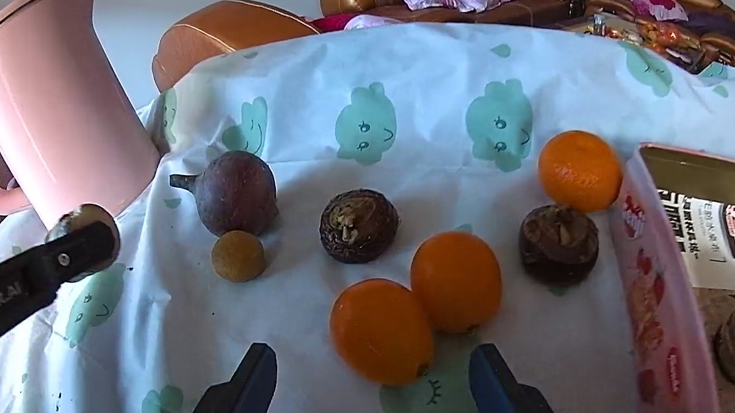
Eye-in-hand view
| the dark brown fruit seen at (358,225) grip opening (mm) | 37 |
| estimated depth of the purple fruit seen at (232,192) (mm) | 178 |
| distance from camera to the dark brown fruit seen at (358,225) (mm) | 171 |
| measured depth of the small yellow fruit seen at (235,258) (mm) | 172 |
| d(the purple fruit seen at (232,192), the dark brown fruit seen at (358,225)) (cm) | 6.6 |
